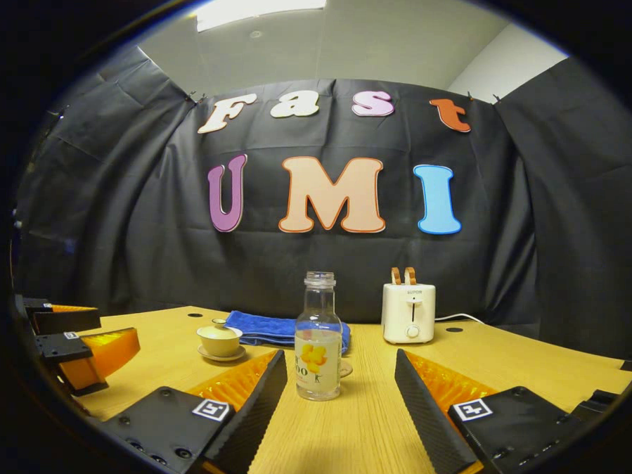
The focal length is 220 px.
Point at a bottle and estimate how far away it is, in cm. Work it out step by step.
Location: (317, 325)
Edge pixels: (295, 336), (342, 336)
Span in pixels = 342 - 295 = 47 px
True span: about 5.7 cm
Depth = focal length * true span / span in pixels = 220 * 5.7 / 47 = 26.7 cm
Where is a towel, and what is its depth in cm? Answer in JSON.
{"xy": [257, 323], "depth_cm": 57.8}
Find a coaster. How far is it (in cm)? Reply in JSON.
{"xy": [217, 358], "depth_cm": 30.4}
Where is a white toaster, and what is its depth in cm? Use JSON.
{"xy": [408, 298], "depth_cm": 52.3}
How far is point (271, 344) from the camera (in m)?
0.467
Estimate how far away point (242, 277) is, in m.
0.782
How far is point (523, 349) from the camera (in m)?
0.353
